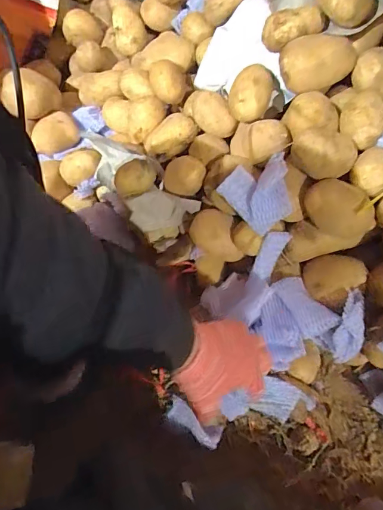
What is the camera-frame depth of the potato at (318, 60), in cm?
57.2
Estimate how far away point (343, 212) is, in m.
0.533
